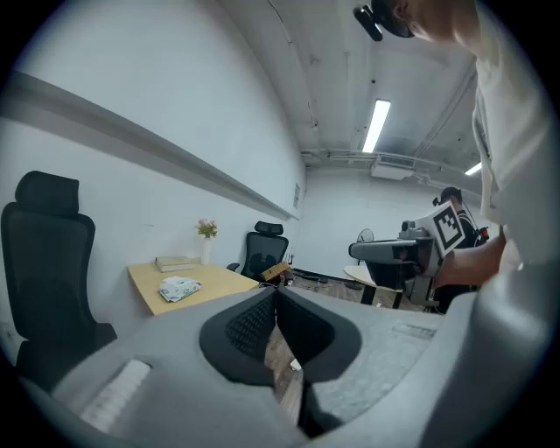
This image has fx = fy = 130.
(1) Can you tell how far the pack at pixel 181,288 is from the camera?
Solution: 0.48 m
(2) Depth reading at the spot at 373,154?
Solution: 2.95 m
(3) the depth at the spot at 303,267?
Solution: 3.98 m
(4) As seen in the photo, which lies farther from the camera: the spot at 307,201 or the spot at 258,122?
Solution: the spot at 307,201
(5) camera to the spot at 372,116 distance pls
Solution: 1.47 m
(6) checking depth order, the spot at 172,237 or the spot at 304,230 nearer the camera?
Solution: the spot at 172,237
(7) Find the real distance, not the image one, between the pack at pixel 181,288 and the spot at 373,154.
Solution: 4.45 m
